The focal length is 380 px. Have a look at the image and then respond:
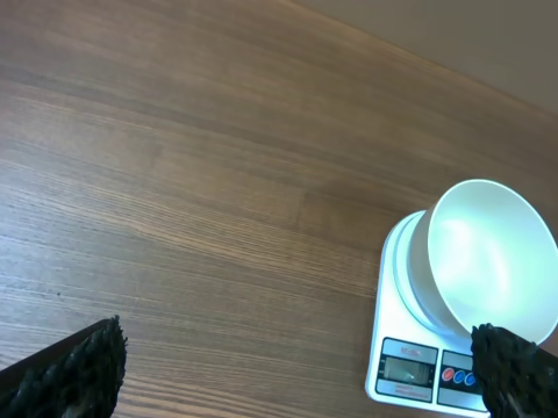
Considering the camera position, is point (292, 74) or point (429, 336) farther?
point (292, 74)

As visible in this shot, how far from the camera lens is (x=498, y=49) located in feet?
1.708

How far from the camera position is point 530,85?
56.4 cm

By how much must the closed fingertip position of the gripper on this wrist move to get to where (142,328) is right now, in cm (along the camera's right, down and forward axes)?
(-12.8, 7.3, 25.1)

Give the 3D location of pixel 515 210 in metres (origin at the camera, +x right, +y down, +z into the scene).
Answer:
(0.256, 0.002, 0.387)

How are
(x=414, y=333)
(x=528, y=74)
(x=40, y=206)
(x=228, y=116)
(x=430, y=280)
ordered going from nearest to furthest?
(x=430, y=280) < (x=40, y=206) < (x=414, y=333) < (x=228, y=116) < (x=528, y=74)

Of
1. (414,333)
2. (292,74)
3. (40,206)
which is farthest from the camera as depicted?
(292,74)

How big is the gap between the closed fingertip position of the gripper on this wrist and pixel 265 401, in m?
0.295

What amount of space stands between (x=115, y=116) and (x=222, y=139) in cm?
11.1

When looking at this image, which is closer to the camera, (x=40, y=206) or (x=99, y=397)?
(x=99, y=397)

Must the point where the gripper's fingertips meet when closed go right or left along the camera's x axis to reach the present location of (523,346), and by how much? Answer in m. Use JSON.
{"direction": "right", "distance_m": 0.047}

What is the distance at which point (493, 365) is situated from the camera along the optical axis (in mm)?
87

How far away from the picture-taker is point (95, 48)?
0.425 m

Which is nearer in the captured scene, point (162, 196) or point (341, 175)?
point (162, 196)

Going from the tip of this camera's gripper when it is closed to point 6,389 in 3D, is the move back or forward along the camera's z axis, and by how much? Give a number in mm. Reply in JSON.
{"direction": "back", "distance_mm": 31}

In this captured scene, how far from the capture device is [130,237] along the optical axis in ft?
1.211

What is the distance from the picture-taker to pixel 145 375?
33.4 cm

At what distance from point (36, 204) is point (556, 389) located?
401 mm

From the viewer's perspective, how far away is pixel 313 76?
493mm

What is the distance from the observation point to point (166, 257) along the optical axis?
14.63 inches

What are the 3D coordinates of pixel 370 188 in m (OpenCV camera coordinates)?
(0.113, -0.025, 0.458)

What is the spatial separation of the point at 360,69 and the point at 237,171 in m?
0.243

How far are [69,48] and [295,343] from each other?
1.284 ft

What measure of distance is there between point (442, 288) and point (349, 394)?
5.87 inches

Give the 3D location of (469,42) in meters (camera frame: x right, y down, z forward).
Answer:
(0.275, -0.242, 0.522)

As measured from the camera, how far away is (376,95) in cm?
51.0

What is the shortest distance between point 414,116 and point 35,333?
495 mm
